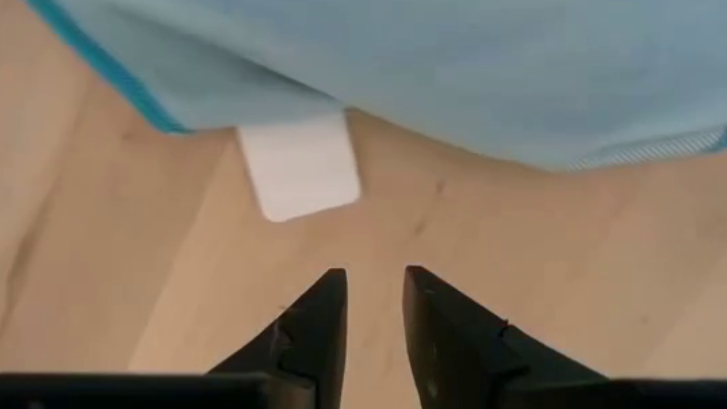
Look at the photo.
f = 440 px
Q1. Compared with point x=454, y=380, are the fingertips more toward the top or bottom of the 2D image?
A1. Top

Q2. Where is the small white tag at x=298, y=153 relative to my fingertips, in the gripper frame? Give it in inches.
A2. 0.9 in left, 0.8 in up and 2.1 in forward

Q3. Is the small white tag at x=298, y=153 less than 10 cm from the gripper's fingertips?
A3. Yes

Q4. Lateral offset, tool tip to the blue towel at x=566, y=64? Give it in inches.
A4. 2.8 in right

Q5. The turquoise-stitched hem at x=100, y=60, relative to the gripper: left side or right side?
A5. Left

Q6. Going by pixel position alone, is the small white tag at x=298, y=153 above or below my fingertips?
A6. Above

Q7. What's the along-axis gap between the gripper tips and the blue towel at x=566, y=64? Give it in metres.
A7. 0.060 m

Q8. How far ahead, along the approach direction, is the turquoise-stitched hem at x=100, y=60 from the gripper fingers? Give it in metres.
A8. 0.051 m

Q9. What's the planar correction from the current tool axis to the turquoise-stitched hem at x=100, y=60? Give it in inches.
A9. 3.3 in left and 2.0 in up

